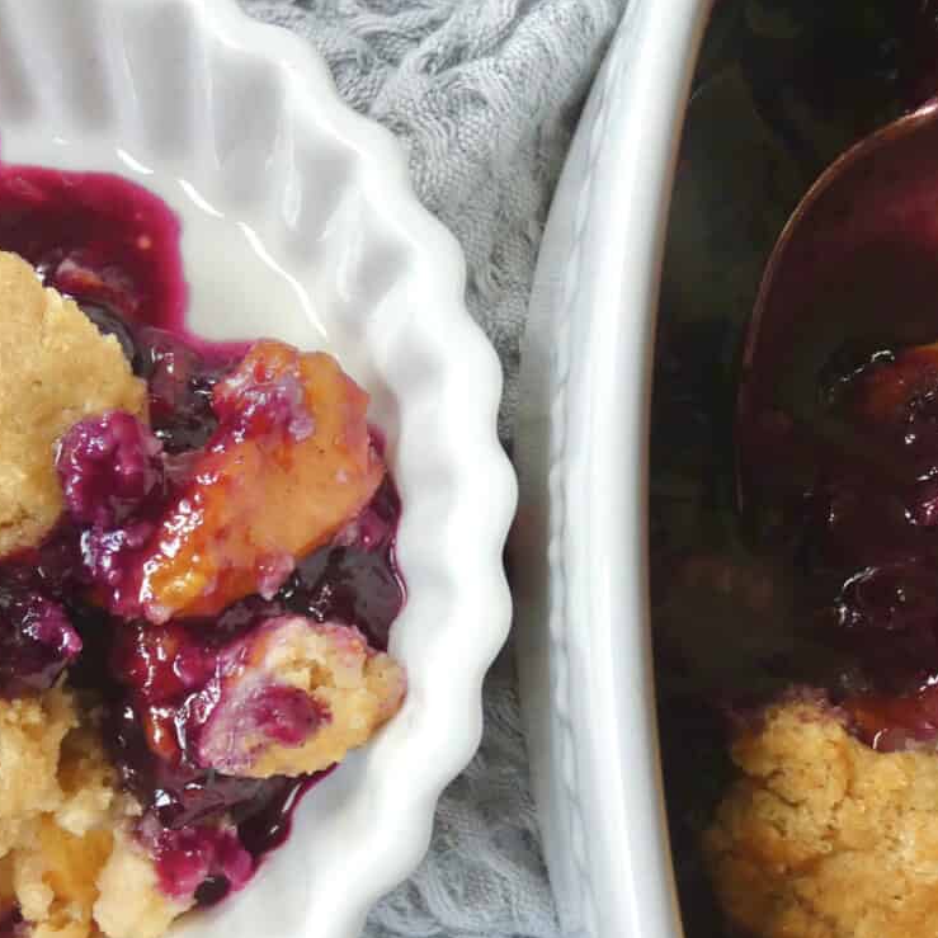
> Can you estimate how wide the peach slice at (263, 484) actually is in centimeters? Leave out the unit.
1.8
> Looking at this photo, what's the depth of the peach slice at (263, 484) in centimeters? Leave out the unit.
22.1
